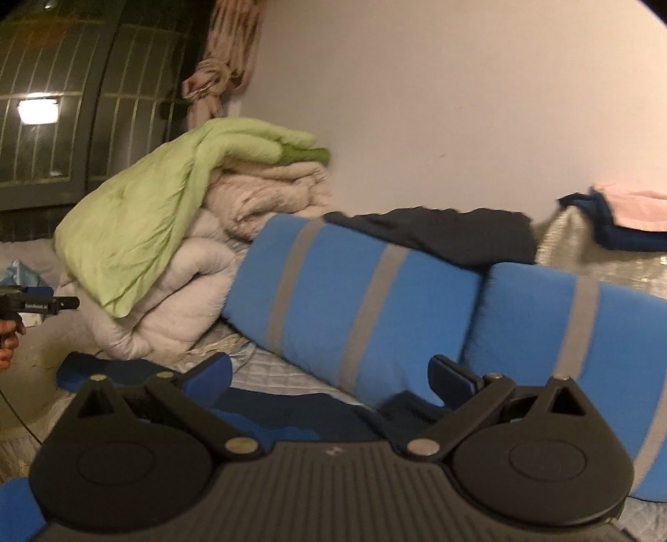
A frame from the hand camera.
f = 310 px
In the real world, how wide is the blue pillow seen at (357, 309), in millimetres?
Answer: About 312 mm.
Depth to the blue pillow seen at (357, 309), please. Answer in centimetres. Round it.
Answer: About 59 cm.
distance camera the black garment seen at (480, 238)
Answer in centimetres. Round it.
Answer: About 54 cm.
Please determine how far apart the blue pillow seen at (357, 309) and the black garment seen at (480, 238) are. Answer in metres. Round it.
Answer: About 0.28 m.
